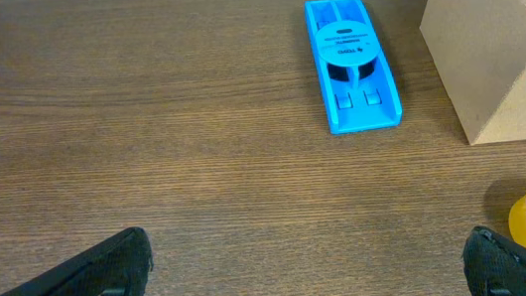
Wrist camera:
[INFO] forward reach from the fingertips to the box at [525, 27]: 4 in
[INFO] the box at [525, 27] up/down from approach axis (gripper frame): up 2 in
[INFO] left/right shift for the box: right 4 in
